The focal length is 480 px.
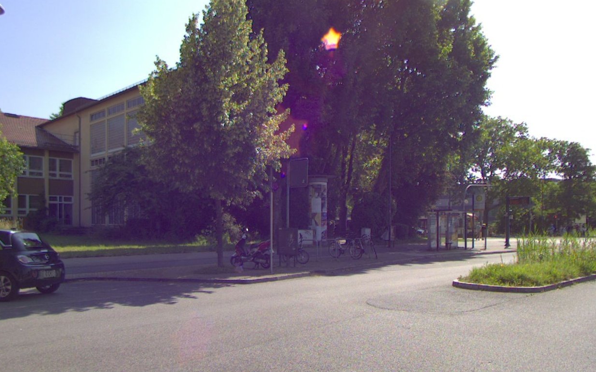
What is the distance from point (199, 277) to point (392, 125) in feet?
92.3

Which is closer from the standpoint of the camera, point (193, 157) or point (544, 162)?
point (193, 157)

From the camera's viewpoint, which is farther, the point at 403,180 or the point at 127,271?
the point at 403,180

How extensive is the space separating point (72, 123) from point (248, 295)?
1746 inches

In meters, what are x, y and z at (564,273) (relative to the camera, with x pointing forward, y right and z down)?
(12.44, 6.64, 2.14)

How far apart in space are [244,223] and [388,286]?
2511cm

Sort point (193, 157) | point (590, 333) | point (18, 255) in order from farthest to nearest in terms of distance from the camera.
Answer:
1. point (193, 157)
2. point (18, 255)
3. point (590, 333)

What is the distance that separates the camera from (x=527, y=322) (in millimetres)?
7083

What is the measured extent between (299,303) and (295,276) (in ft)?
16.8

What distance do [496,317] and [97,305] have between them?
6623 mm

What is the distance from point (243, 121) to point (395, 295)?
584cm

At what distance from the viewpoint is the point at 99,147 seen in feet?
143

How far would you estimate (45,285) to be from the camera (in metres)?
10.5

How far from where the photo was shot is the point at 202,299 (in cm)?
884

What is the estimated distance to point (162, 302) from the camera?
8.53 meters

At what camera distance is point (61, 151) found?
45676 mm

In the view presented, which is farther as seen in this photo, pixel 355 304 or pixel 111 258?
pixel 111 258

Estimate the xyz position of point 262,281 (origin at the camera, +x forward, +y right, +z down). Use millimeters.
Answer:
(12000, -923, 2338)

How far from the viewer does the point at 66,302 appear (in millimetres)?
8437

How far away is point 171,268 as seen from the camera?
14.8 metres

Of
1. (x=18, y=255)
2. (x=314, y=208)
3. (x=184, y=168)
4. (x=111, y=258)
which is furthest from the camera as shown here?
(x=314, y=208)

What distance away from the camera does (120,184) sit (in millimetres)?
28396

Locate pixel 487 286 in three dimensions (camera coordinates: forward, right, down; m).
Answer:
(10.60, 4.08, 2.11)
